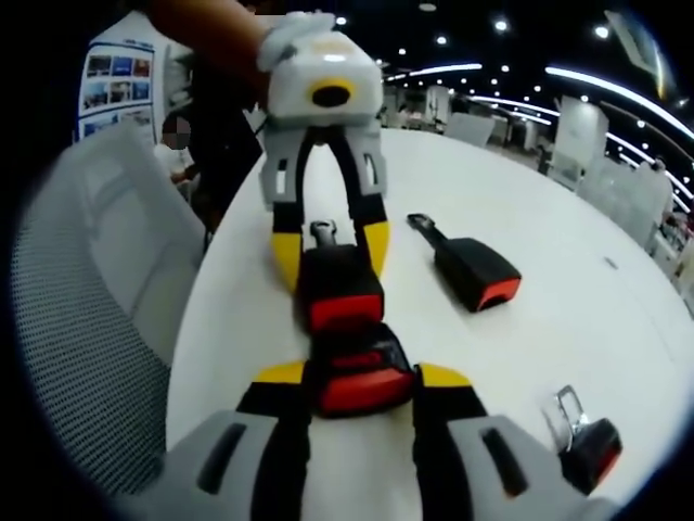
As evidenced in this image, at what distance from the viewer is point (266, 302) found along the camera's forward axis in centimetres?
16.7

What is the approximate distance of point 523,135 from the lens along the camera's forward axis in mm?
3639

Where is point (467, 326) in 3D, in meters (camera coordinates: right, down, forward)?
(0.083, 0.044, 0.149)

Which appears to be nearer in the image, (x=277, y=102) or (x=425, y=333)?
(x=277, y=102)

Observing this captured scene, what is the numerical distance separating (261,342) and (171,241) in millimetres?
164

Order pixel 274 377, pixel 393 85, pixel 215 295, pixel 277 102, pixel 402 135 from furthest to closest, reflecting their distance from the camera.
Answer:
pixel 393 85, pixel 402 135, pixel 215 295, pixel 277 102, pixel 274 377

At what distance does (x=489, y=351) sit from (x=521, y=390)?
0.126ft

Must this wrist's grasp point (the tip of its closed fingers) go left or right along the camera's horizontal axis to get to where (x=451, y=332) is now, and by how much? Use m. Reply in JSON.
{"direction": "right", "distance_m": 0.064}

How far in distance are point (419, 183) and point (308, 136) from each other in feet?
0.956

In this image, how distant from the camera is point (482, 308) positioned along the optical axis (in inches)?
6.19

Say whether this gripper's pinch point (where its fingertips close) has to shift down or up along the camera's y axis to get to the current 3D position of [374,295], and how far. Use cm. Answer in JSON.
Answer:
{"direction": "up", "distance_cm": 4.4}

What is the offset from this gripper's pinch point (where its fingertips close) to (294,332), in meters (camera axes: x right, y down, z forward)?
(-0.044, -0.017, 0.020)

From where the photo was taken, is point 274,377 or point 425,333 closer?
point 274,377

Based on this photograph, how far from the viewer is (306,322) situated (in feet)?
0.494

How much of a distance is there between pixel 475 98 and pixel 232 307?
21.125 feet

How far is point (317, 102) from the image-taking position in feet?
0.364

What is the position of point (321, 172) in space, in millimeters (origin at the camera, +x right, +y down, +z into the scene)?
(-67, -194, 443)

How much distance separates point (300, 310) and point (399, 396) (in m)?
0.094

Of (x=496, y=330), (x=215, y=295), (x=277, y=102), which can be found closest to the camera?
(x=277, y=102)

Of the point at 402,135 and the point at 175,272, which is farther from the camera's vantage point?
the point at 402,135

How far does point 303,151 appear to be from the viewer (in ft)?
0.515

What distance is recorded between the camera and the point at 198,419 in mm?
88

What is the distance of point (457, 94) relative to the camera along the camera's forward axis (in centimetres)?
411.0

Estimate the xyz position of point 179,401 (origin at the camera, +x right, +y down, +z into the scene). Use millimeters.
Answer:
(-110, 85, 93)

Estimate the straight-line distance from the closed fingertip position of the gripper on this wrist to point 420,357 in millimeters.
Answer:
38

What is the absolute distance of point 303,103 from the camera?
0.362ft

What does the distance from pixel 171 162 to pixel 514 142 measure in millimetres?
6263
